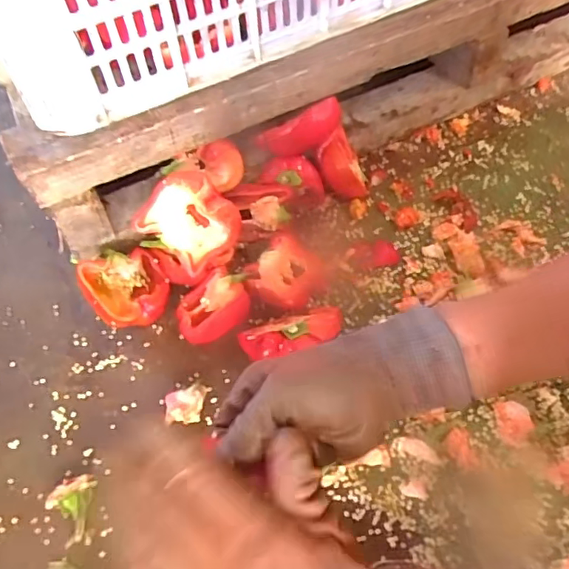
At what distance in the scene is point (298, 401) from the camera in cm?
29.5

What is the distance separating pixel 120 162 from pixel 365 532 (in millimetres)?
403

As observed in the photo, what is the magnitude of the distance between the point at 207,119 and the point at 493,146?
38.3 cm

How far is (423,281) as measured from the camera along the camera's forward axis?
57.6 cm

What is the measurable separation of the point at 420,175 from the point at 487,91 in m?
0.17

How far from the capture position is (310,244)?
625 mm

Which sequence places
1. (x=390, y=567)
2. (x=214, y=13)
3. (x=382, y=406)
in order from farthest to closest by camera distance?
(x=214, y=13) → (x=390, y=567) → (x=382, y=406)

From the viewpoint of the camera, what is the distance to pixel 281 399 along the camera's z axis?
0.29 meters

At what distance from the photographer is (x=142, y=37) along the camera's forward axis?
476 mm

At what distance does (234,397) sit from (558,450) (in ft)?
1.03

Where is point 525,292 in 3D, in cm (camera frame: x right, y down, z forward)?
(13.7, 0.5, 30.7)

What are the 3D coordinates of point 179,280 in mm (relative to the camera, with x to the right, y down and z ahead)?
(-114, -4, 583)

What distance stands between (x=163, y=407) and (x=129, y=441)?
0.04 metres

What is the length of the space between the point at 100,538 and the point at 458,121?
0.65 meters

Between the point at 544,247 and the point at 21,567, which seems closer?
the point at 21,567

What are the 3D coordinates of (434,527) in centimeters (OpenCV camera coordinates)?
(12.4, 20.1, 44.5)

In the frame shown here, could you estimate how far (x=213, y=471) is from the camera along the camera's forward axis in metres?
0.28

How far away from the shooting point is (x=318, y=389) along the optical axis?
0.975 feet

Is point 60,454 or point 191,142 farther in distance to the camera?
point 191,142

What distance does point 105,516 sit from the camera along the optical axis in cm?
46.9

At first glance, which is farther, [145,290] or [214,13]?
[145,290]

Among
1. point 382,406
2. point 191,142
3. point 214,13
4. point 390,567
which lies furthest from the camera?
point 191,142

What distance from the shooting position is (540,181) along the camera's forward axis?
0.66 metres
